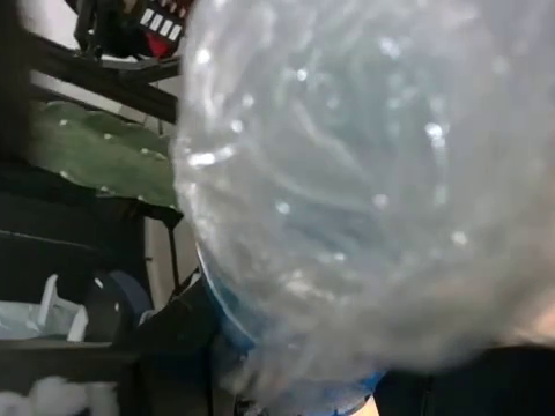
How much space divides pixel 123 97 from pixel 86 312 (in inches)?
54.90

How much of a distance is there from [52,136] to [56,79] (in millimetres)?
245

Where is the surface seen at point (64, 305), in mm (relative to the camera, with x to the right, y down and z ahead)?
(-1098, 503, 1896)

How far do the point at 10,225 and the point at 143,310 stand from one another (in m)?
1.297

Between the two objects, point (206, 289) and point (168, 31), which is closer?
point (206, 289)

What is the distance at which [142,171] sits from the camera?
328 millimetres

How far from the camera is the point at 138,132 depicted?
0.328 meters

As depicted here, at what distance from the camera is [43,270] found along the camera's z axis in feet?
7.177

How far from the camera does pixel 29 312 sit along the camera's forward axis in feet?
6.171

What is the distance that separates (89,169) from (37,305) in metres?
2.026

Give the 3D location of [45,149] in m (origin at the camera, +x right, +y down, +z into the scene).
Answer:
(-0.187, -0.047, 0.296)

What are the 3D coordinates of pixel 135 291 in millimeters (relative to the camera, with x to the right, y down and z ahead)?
(-669, 396, 1756)

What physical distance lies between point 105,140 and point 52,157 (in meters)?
0.044

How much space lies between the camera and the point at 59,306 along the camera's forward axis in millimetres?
1897

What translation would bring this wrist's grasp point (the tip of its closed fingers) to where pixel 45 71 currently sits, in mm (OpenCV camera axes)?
(-306, -194, 361)

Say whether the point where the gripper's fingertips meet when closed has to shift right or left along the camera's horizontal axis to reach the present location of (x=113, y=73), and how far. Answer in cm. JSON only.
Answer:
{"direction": "left", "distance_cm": 23.3}

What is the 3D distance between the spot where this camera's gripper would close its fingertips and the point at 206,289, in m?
0.041

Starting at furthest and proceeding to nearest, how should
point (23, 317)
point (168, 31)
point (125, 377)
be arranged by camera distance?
point (23, 317) → point (168, 31) → point (125, 377)

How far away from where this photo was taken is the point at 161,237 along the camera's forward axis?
2904 millimetres

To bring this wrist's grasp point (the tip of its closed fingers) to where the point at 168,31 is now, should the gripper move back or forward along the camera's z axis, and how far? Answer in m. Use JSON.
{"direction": "forward", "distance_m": 1.498}

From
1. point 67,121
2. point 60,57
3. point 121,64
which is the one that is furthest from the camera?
point 121,64

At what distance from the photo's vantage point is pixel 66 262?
233.7 cm

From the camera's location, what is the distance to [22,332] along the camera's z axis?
1790 millimetres

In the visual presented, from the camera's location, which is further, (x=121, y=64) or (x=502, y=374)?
(x=121, y=64)

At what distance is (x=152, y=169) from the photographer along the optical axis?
0.331 metres

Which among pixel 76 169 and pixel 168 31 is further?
pixel 168 31

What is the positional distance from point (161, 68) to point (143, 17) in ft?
4.034
